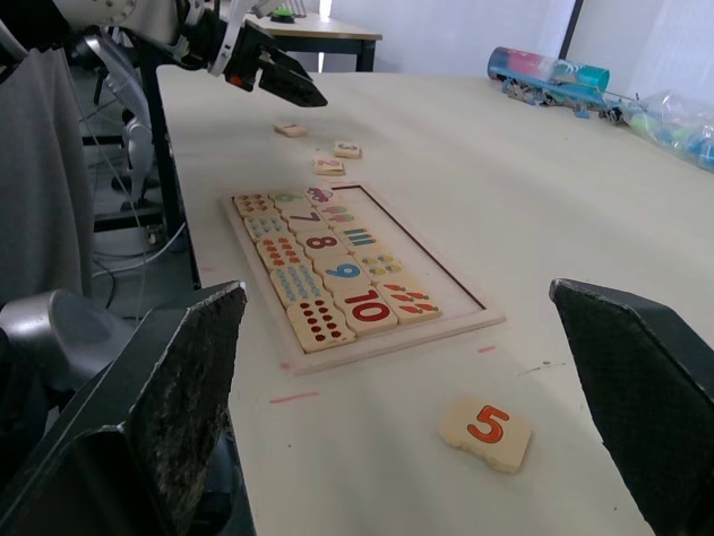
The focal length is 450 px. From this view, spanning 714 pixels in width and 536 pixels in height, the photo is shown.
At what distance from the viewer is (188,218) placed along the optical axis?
331 millimetres

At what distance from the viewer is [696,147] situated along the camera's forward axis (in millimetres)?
565

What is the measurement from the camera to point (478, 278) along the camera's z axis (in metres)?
0.297

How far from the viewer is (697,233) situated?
15.25 inches

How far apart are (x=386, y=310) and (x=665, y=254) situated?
0.824 ft

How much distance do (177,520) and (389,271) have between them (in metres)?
0.228

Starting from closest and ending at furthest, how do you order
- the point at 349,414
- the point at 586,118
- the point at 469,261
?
the point at 349,414 < the point at 469,261 < the point at 586,118

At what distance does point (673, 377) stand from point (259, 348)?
19.0 centimetres

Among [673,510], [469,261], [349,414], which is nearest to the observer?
[673,510]

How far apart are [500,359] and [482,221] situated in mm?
161

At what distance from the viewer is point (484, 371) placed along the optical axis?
22.7 centimetres

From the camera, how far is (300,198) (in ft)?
1.182

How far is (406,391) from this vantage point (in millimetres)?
212

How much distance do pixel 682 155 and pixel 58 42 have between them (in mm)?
718

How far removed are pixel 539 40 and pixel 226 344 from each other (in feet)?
4.042

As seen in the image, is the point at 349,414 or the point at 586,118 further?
the point at 586,118

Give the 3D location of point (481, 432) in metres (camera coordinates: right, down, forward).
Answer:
(0.055, 0.072, 0.192)

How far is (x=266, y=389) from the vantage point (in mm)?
205

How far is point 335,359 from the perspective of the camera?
0.222 m

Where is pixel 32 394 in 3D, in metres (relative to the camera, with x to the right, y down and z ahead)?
(-0.236, 0.092, 0.316)

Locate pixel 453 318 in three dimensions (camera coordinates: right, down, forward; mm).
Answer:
(56, 30, 258)

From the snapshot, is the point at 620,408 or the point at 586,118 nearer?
the point at 620,408

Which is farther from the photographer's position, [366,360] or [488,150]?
[488,150]
